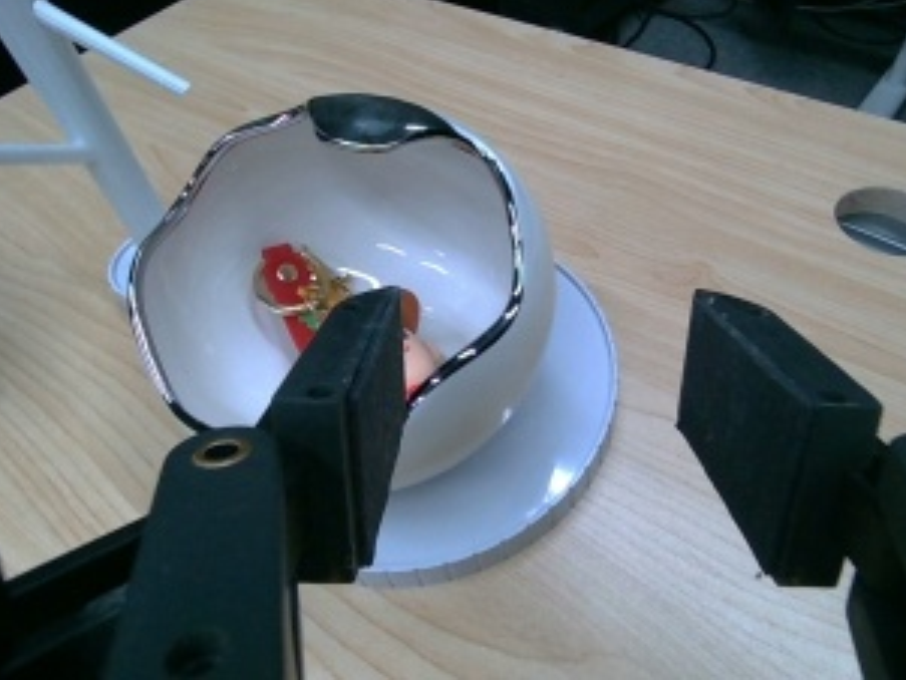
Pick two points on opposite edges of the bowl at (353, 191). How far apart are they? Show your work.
Real span ≈ 13.8 cm
Opposite edges: (160, 223), (547, 339)
Apparent span = √((547 − 160)² + (339 − 223)²) = 404 px
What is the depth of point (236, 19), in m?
0.508
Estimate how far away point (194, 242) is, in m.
0.234
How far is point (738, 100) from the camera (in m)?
0.391
